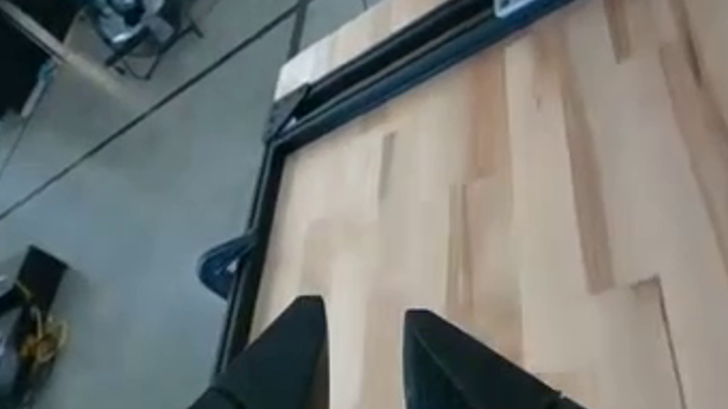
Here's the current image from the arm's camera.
Operator: Pixel column 112, row 243 is how far from the camera (m)?
Robot: 3.30 m
Operator: How far off is pixel column 110, row 386 from pixel column 615, row 99 (m)?
Robot: 2.49 m
Operator: Could you estimate how far pixel column 615, row 99 is from the camera (m)?
Robot: 0.51 m
